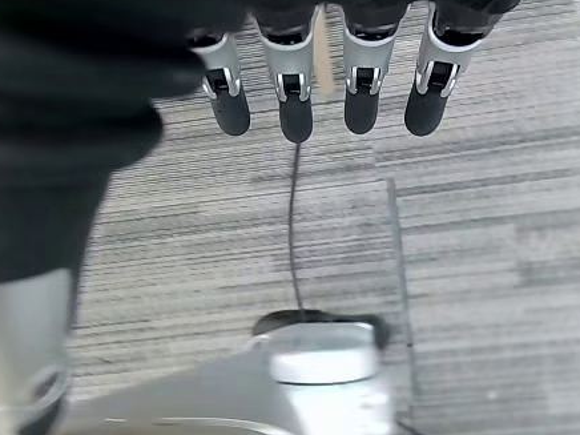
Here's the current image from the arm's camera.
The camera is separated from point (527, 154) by 0.558 metres.
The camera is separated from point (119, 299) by 0.589 metres.
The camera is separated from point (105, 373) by 0.590 metres.
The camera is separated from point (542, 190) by 0.557 metres.
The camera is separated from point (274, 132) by 0.576 metres.
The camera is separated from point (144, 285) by 0.586 metres.
